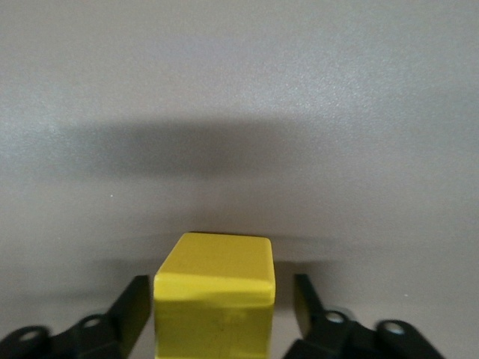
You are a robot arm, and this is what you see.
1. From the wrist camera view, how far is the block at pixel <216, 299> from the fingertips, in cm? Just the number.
3.9
